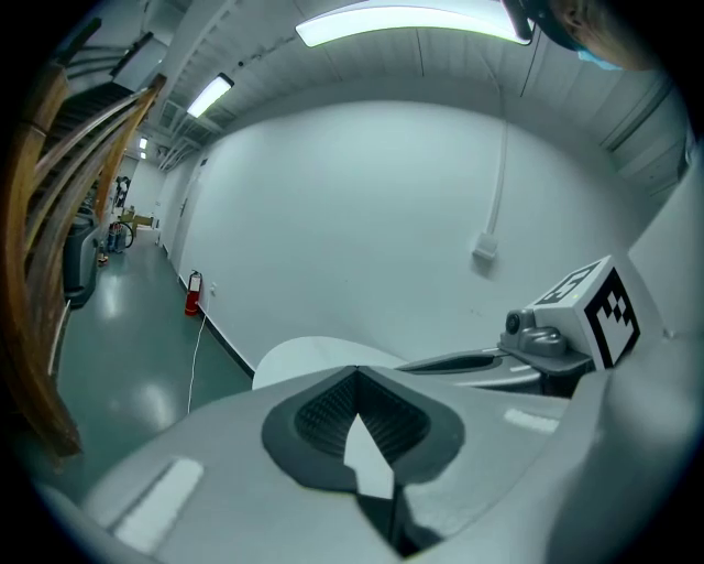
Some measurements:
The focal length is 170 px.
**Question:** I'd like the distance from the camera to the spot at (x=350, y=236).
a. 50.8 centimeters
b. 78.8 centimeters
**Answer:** b

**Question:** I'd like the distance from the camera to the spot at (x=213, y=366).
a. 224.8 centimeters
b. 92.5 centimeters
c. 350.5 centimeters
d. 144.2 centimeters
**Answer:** b

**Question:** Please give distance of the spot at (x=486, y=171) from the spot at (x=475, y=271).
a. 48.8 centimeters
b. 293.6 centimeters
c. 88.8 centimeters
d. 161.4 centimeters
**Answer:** a

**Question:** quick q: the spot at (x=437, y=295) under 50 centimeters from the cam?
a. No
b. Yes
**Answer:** a

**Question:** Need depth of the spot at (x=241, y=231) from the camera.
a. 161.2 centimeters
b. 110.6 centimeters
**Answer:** b

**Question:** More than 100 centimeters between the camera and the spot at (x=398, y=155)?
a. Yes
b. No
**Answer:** b

